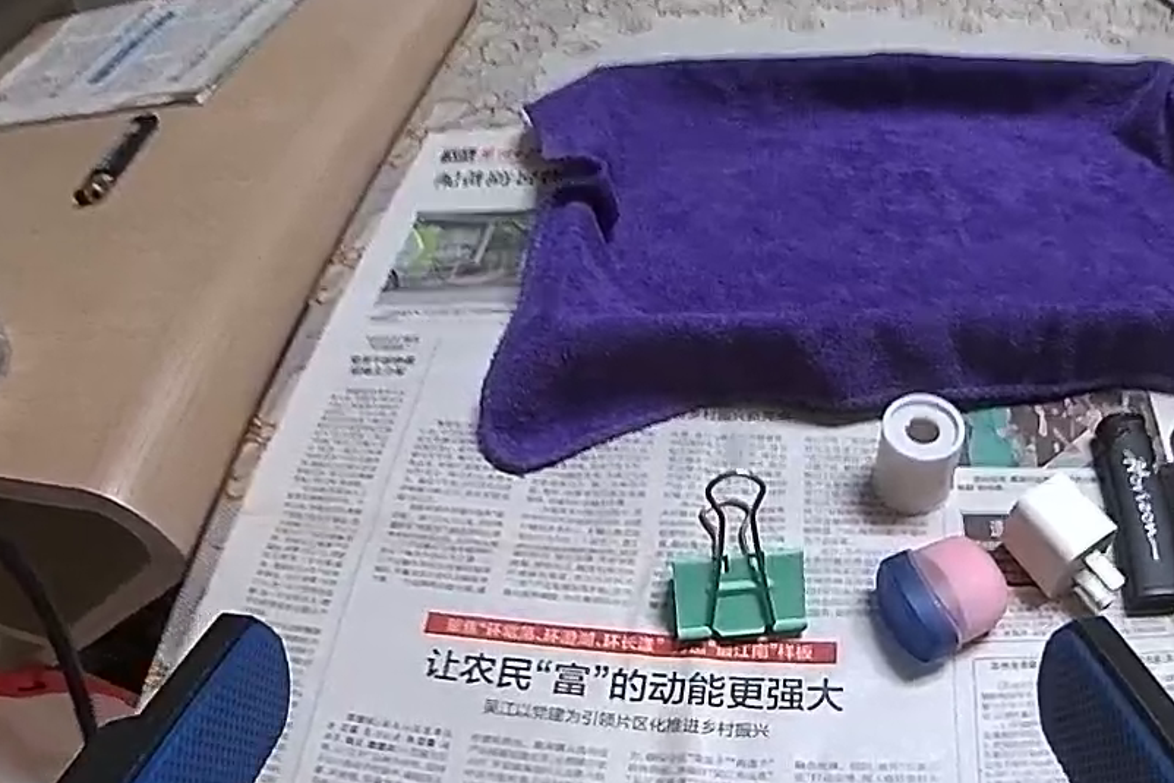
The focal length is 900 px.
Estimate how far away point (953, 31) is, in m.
0.558
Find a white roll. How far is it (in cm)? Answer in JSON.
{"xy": [918, 450], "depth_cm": 28.6}
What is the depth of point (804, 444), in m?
0.327
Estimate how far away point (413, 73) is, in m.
0.526
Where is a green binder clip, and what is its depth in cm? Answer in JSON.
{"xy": [732, 594], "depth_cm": 27.3}
